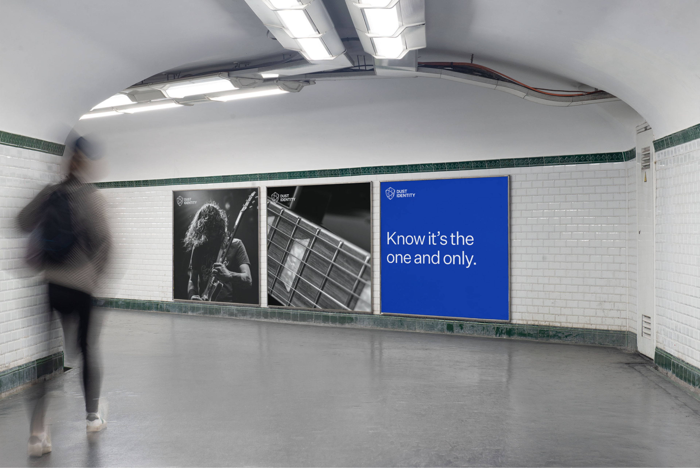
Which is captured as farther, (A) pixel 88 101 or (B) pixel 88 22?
(A) pixel 88 101

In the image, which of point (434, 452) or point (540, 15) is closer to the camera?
point (434, 452)

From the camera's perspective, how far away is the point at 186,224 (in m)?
8.67

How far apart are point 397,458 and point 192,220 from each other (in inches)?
268

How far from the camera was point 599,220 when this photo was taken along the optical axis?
19.8 feet

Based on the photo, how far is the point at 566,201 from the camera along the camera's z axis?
622 centimetres

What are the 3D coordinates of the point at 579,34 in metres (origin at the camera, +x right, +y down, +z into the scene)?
(1.97, -1.70, 3.89)

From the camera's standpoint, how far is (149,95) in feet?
19.7

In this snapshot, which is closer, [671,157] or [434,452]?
[434,452]

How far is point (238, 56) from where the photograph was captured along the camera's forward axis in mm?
5227

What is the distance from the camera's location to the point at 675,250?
443 centimetres

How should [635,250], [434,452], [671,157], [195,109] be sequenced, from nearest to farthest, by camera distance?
[434,452], [671,157], [635,250], [195,109]

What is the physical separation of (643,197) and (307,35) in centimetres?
440

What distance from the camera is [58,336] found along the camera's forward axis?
15.8ft

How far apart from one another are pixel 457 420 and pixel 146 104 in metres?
5.69

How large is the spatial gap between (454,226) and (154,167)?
5.91 meters

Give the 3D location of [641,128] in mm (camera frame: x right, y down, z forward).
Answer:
(3543, -1282, 5531)

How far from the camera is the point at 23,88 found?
4.13 metres

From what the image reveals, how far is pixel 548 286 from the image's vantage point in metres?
6.30

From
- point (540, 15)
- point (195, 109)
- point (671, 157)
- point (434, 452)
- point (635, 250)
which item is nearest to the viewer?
point (434, 452)

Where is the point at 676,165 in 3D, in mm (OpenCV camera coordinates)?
(3193, -667, 4449)

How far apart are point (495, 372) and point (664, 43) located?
335 cm

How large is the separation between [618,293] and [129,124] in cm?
837
